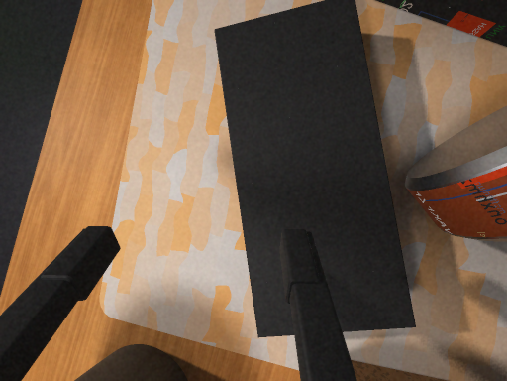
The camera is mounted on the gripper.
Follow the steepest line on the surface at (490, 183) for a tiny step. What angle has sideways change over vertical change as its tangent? 34°
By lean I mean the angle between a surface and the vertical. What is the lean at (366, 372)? 0°
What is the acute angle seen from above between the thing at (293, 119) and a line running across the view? 82°
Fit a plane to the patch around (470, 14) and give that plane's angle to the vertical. 0°
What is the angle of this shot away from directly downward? 8°
